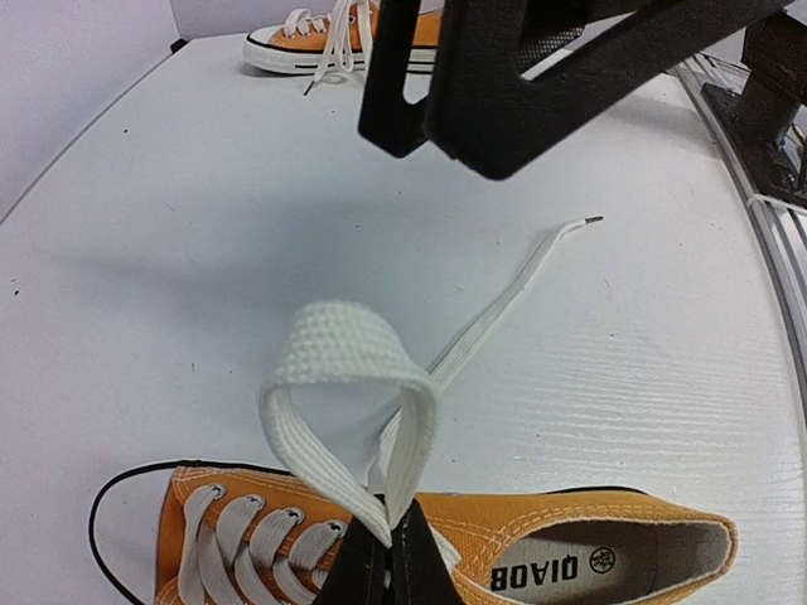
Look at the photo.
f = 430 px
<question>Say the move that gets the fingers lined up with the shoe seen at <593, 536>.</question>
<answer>right 0.080 m, down 0.062 m</answer>
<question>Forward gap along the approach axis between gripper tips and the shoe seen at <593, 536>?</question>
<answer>approximately 0.024 m</answer>
